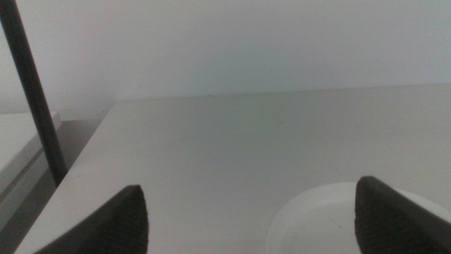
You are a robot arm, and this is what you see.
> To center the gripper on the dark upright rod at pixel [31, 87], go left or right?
left
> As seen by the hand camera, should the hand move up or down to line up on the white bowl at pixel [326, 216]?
down
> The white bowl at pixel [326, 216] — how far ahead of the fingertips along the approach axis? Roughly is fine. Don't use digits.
one hundred eighty-four millimetres
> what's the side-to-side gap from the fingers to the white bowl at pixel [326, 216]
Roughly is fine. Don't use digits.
eighty millimetres right
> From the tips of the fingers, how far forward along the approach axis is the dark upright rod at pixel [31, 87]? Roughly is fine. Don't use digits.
two hundred eighty-one millimetres
